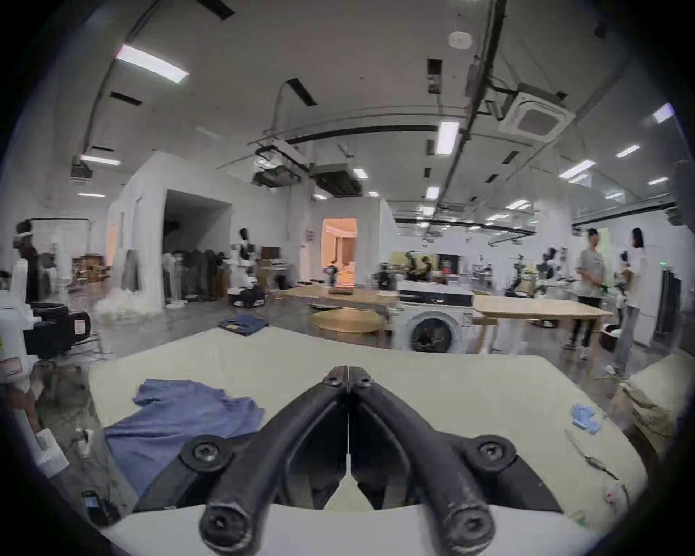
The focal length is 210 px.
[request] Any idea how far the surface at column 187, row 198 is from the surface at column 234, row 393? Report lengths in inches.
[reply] 193.6 in.
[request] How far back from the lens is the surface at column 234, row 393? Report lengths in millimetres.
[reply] 561 mm.
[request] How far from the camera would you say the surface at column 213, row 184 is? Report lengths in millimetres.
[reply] 3826 mm.
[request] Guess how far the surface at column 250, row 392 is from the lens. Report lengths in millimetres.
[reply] 591 mm.
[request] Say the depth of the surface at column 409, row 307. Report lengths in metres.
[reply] 1.447 m.
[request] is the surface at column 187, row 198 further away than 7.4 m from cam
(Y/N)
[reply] N.
